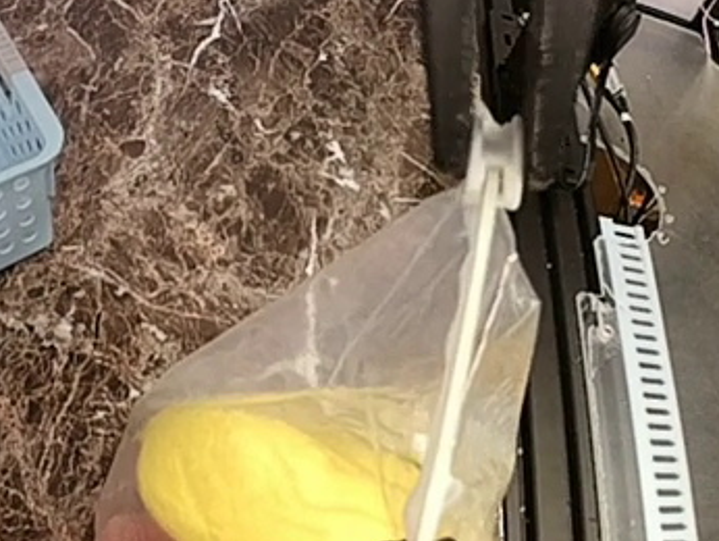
front-most of the surface at <179, 475>, the surface at <73, 481>: The surface at <179, 475>.
additional distance the surface at <63, 177> beyond the surface at <306, 498>: 250 mm.
depth diff the surface at <649, 96> - the surface at <113, 381>: 259 mm.
the surface at <113, 381> to the surface at <306, 498> straight line: 223 mm.
the surface at <680, 504> distance to camera: 385 mm.
